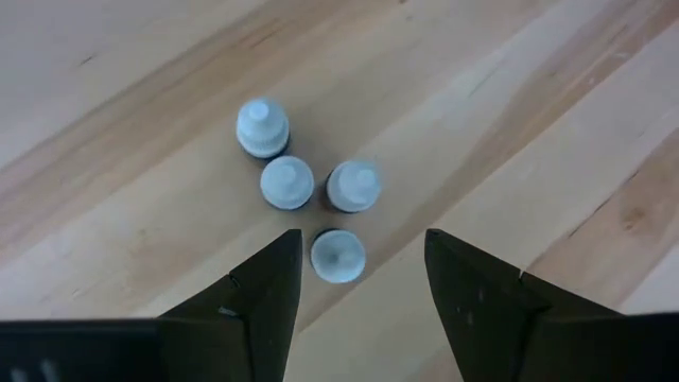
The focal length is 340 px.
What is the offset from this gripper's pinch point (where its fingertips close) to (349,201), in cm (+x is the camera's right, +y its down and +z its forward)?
(-0.6, -1.5, 0.2)

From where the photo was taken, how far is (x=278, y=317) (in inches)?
3.05

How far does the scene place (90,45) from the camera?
0.142 metres

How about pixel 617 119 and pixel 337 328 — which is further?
pixel 617 119

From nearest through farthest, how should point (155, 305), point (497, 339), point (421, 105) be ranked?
point (497, 339), point (155, 305), point (421, 105)

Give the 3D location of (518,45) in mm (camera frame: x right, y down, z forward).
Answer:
(91, -72, 171)

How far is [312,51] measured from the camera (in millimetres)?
155

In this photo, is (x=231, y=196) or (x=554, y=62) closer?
(x=231, y=196)

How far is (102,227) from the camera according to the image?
13.4cm

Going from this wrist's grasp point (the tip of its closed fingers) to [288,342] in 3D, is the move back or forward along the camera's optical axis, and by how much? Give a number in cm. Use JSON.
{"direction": "back", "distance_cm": 2.0}

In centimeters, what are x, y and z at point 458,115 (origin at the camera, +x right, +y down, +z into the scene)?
(5.7, -3.5, 16.2)

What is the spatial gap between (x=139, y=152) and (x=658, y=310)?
9.72 inches

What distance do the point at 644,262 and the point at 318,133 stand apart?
0.169 m

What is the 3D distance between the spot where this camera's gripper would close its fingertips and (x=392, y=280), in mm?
46

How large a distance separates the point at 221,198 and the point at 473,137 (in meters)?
0.117

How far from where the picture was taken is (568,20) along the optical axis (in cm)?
17.7

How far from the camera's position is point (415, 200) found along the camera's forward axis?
154 mm

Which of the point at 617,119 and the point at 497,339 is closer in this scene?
the point at 497,339

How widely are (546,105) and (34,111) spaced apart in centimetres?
22.6

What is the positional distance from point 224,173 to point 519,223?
0.134 metres

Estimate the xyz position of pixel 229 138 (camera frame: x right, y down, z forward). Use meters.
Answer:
(-0.045, -0.022, 0.145)

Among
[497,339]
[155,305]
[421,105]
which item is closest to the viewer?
[497,339]

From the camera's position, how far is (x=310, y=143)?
0.150 metres

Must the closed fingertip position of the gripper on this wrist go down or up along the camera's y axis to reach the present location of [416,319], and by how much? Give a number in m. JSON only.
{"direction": "down", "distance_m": 0.037}

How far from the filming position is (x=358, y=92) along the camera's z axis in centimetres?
15.6

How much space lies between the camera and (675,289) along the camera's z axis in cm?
16.7

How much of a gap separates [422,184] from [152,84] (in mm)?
123
